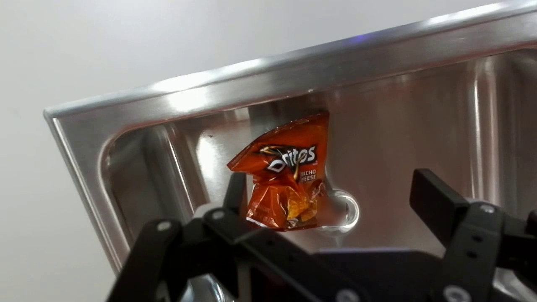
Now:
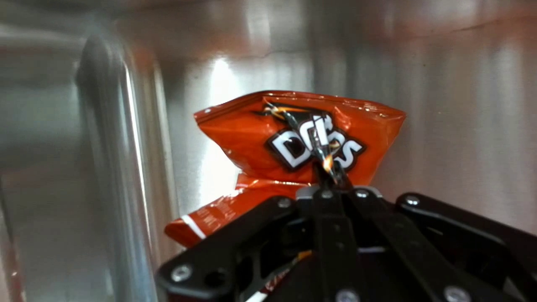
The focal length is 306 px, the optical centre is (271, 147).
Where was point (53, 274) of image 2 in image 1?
hidden
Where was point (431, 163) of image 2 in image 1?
[359, 166]
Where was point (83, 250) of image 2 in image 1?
hidden
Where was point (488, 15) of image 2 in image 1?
[374, 84]
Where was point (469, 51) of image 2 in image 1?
[368, 104]
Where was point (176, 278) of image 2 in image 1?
on the gripper
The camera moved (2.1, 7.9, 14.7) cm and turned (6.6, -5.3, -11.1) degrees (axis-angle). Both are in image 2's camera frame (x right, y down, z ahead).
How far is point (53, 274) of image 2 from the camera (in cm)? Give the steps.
Match in image 1: hidden, so can't triangulate
Depth ≈ 20.7 cm
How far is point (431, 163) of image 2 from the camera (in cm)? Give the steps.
Match in image 1: (359, 166)
Lens distortion: small
With the camera's turn undone = (359, 166) rotated by (-6.6, 5.3, 11.1) degrees = (383, 223)
Disparity in y = 223 - 163 = 60 px
Pixels from centre = 223 - 147 = 76 px
Depth = (focal length × move down - pixels from centre × move ahead) / disparity = (306 × 7.9 - 76 × 14.7) / 60 = (2417.4 - 1117.2) / 60 = 1300.2 / 60 = 21.7 cm
